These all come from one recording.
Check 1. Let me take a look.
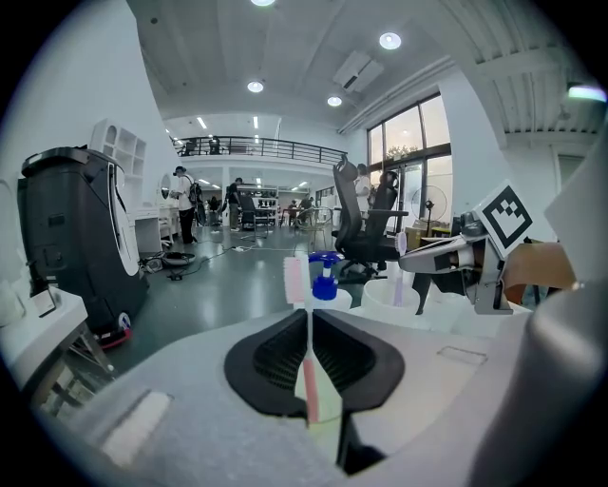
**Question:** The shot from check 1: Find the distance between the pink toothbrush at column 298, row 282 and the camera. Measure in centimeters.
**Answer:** 10 cm.

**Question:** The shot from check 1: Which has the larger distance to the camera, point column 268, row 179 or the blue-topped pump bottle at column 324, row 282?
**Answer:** Point column 268, row 179.

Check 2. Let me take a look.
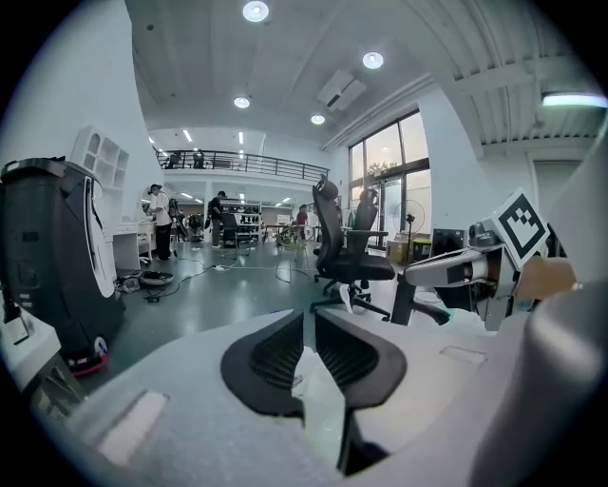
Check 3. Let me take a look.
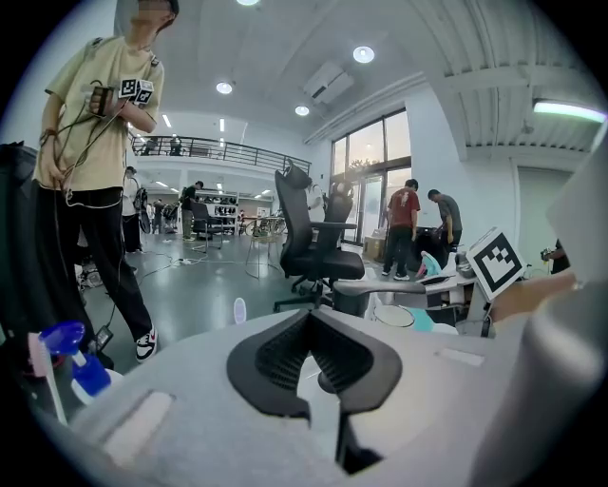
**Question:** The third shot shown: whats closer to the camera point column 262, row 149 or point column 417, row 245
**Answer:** Point column 417, row 245.

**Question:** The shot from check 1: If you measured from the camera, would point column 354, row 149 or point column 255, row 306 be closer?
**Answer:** Point column 255, row 306.

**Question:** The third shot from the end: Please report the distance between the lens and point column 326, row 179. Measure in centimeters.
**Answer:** 629 cm.

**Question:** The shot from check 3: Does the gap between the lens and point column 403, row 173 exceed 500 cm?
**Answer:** No.

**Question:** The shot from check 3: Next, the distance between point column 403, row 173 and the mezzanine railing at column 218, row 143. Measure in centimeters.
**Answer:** 648 cm.

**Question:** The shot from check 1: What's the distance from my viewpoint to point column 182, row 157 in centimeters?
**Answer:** 396 cm.

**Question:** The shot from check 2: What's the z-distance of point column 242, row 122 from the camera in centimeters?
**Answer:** 450 cm.

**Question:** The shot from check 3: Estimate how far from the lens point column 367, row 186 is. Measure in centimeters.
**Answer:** 429 cm.

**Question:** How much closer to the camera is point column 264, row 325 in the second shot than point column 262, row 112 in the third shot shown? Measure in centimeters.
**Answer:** 431 cm.

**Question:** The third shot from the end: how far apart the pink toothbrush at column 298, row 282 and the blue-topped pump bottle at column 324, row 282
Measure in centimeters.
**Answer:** 8 cm.

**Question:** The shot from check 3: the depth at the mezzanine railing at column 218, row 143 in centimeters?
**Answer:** 446 cm.

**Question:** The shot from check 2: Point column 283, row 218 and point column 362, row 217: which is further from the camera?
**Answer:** Point column 283, row 218.

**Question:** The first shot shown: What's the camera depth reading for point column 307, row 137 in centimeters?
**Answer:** 539 cm.

